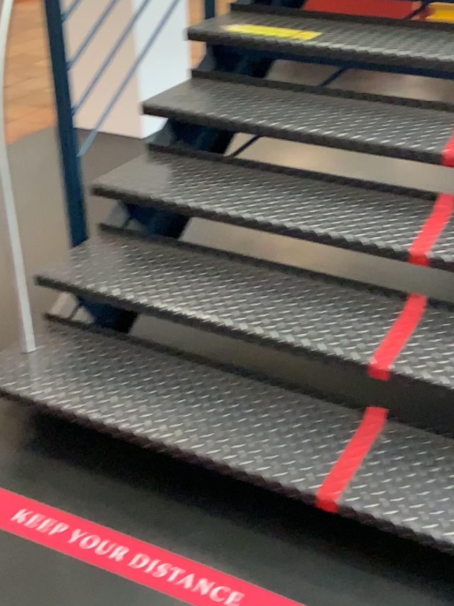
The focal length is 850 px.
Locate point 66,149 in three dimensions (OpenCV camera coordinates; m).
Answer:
(-0.46, -0.44, 2.43)

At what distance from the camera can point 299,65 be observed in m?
2.79

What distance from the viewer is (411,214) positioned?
2.41 metres

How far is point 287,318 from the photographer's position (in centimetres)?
220

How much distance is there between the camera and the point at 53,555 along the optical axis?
1970 millimetres

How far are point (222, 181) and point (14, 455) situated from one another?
0.98 m

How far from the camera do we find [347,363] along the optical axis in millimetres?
2282

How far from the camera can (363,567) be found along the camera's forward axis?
1.91 m

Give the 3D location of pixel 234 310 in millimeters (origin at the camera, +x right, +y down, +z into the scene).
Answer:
(21, 19, 2244)

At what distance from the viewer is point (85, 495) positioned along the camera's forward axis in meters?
2.14

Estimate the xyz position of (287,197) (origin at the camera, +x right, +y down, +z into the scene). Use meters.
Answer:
(0.17, -0.31, 2.47)

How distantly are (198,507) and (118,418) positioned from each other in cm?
30

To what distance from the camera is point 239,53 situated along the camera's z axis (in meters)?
2.89

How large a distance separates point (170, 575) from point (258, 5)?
2062 mm

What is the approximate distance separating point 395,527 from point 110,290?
101 cm

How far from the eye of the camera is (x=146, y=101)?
9.06 ft
